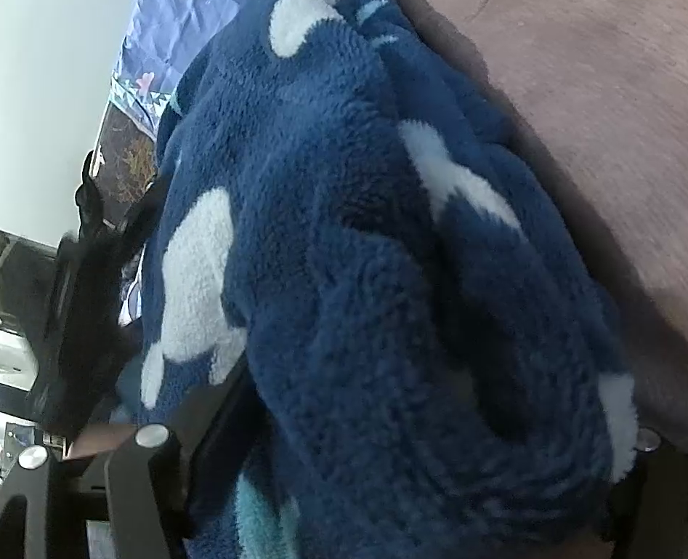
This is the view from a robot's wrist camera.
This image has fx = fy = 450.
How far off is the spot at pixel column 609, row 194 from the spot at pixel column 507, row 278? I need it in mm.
43 mm

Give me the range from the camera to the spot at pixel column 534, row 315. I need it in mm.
75 mm or so.

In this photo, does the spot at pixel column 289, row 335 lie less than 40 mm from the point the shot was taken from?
no

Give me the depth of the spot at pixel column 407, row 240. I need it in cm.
Maybe 8.3 cm.

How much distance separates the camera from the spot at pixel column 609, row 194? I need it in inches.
Depth: 3.7 in.

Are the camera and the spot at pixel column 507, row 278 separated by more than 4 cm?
yes

